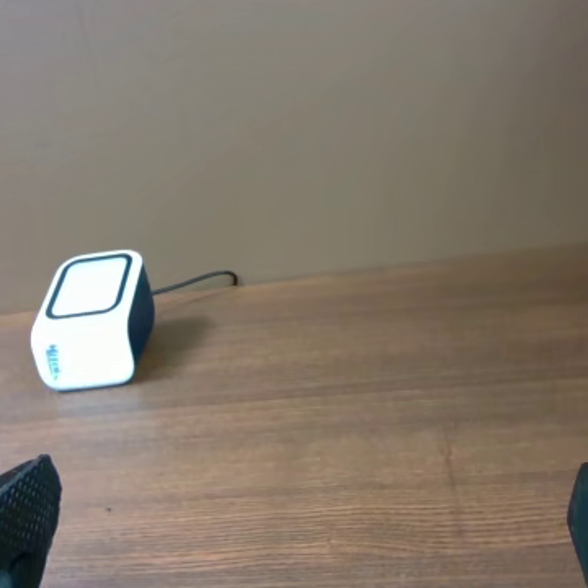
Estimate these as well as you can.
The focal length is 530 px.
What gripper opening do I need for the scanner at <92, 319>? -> 105 mm
